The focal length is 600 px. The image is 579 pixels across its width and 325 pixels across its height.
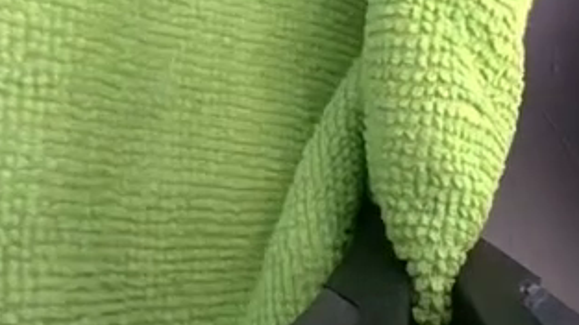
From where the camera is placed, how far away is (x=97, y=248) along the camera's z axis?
9.1 centimetres

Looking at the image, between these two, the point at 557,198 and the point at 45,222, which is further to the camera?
the point at 557,198

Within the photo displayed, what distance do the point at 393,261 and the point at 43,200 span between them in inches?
1.93

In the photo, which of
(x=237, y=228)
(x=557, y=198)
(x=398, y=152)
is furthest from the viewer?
(x=557, y=198)

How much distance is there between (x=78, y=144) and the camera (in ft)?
0.294

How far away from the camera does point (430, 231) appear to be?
79mm

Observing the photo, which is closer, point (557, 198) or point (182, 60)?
point (182, 60)

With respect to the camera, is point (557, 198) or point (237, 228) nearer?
point (237, 228)

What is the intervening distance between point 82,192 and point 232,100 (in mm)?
27

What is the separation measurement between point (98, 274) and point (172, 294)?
1.2 cm

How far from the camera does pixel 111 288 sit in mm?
92

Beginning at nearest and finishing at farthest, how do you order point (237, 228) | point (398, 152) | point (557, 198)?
point (398, 152), point (237, 228), point (557, 198)

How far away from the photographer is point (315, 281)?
9.1 centimetres

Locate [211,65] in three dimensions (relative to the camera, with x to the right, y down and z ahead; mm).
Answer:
(-12, -16, 100)

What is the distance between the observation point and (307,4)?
4.30 inches

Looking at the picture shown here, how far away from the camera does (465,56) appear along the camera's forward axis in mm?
82

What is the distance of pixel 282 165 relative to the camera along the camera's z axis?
0.345 ft

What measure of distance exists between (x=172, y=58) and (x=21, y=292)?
4.0 cm

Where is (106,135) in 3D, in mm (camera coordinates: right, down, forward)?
(-27, -4, 92)

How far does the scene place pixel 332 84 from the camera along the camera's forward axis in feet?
0.361

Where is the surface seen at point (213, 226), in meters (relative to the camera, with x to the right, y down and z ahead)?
(-0.012, 0.010, 0.099)
